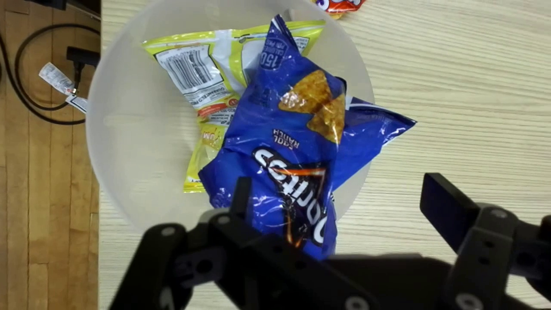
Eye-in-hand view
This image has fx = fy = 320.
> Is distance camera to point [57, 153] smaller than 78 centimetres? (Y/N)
N
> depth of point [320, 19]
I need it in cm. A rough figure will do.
22 centimetres
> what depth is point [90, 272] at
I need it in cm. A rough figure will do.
113 centimetres
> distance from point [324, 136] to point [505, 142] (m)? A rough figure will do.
0.30 metres
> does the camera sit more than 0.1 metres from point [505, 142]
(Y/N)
Y
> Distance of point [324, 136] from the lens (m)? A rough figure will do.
0.19 metres
